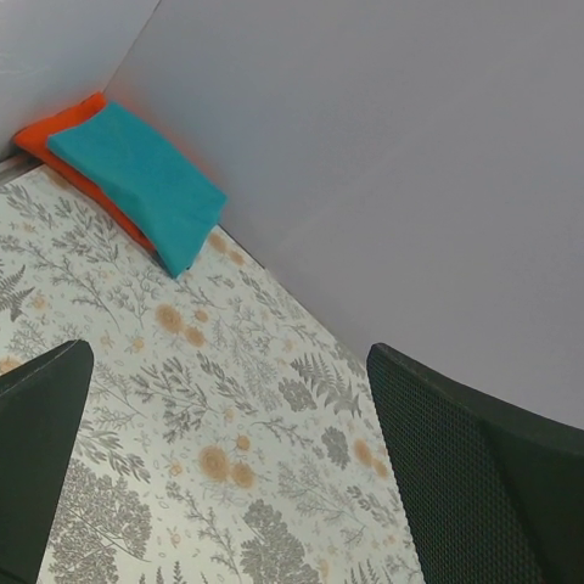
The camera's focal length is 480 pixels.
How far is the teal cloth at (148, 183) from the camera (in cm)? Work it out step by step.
True span ≈ 22.6 cm
Endpoints: (87, 121), (203, 240)
Span in pixels = sqrt((203 - 87)^2 + (240 - 121)^2) = 166 px
Distance = focal length * true span / span in pixels = 480 * 22.6 / 166 = 65.3 cm
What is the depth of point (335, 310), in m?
0.837
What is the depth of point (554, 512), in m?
0.063
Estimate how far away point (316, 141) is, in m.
0.693
